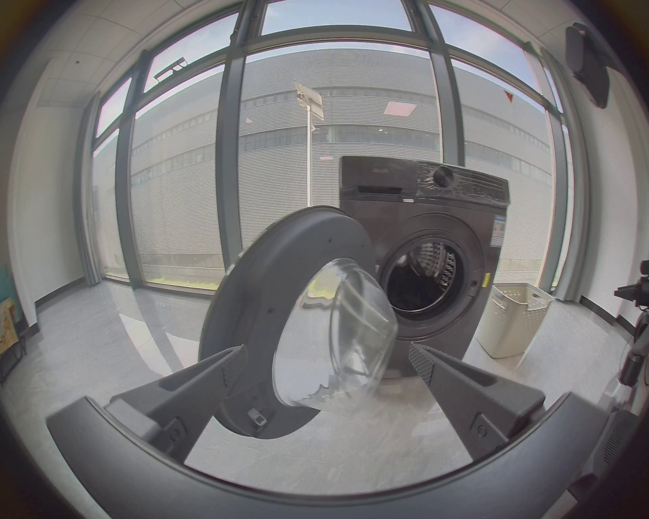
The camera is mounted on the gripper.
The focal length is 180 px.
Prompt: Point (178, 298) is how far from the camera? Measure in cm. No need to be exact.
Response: around 127 cm

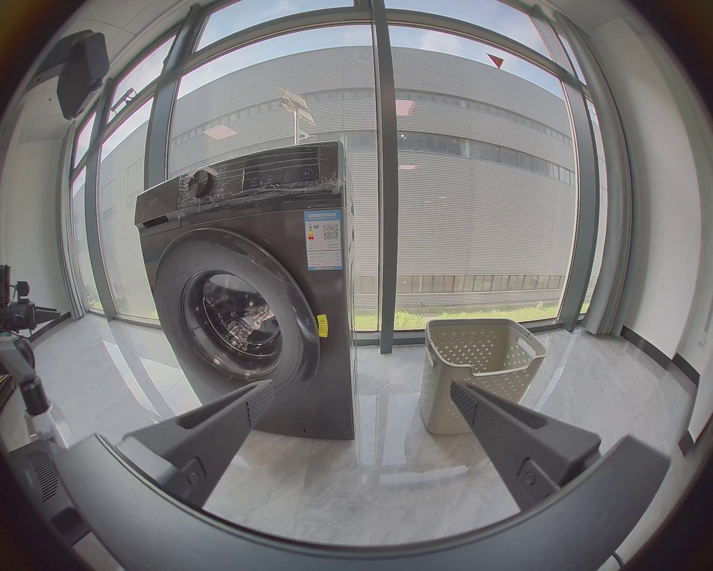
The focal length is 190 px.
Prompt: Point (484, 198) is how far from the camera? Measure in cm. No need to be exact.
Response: around 84 cm

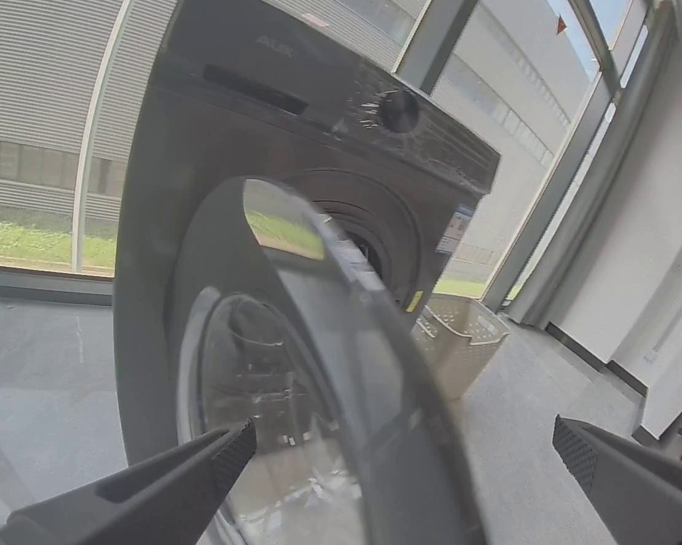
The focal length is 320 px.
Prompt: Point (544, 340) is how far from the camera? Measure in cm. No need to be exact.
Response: around 211 cm

